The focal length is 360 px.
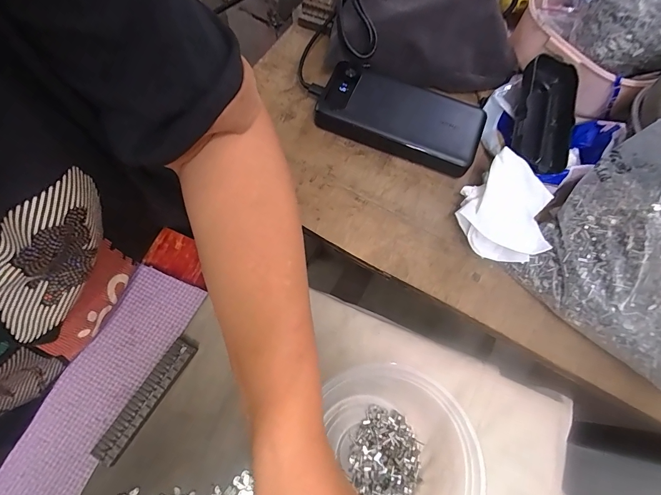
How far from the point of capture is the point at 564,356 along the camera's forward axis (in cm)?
29.6

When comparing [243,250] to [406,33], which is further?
[406,33]

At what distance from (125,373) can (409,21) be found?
0.406m

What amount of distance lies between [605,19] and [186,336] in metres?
0.466

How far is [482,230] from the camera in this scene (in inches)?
11.64

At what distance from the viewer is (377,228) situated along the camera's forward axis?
0.327 metres

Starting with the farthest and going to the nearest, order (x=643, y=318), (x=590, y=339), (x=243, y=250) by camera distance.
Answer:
1. (x=590, y=339)
2. (x=643, y=318)
3. (x=243, y=250)

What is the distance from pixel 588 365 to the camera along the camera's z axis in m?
0.296

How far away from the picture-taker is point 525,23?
15.29 inches

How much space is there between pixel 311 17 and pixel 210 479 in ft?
1.525

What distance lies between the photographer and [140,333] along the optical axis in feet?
1.001

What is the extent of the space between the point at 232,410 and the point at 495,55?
16.45 inches

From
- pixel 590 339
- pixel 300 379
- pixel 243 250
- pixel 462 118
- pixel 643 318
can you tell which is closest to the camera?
pixel 300 379

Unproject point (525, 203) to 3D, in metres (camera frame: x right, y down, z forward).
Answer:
(0.165, -0.037, 0.309)

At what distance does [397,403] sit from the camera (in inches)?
11.90

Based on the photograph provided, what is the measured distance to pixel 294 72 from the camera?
382 millimetres

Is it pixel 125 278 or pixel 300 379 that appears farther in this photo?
pixel 125 278

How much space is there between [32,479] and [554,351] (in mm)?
413

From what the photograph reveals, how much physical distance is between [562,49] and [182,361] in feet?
1.470

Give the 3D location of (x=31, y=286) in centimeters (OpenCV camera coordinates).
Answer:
(-18.2, 2.4, 21.8)

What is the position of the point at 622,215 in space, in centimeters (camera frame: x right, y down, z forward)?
(22.6, -2.5, 28.2)

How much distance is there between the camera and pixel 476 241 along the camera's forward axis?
0.311 m

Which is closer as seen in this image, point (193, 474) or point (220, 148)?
point (220, 148)
